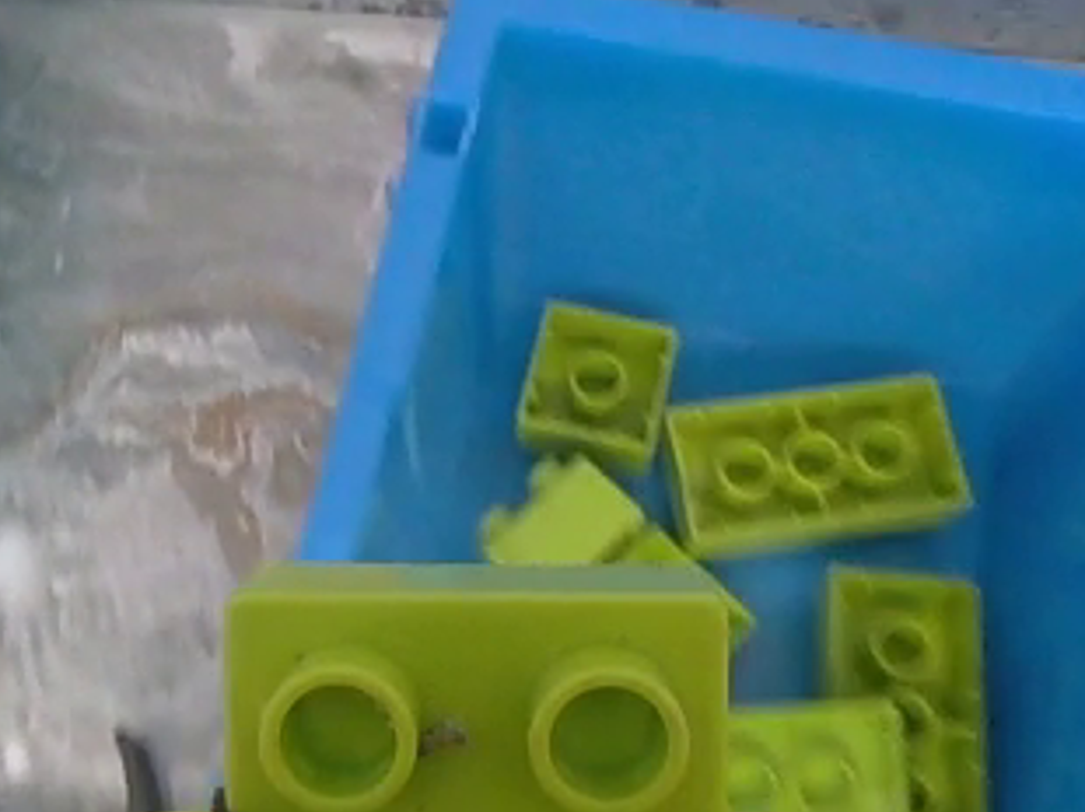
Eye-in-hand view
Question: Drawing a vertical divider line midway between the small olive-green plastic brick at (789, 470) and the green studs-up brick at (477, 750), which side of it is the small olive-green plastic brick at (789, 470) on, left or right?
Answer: right

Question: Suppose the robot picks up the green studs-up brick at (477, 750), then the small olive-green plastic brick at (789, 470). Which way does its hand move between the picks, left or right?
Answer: right

